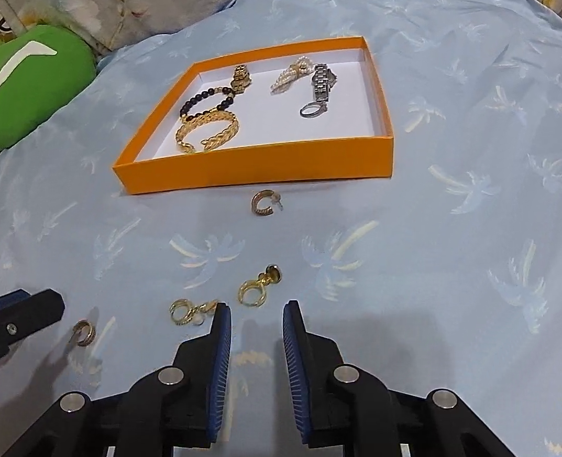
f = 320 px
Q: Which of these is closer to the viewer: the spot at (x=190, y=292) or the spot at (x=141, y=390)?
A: the spot at (x=141, y=390)
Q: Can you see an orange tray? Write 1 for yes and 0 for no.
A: 1
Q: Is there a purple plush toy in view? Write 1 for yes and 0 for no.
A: 0
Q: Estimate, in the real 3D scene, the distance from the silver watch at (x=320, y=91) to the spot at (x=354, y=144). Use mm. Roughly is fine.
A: approx. 116mm
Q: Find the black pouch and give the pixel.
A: black pouch not visible
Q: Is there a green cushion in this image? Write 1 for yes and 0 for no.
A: 1
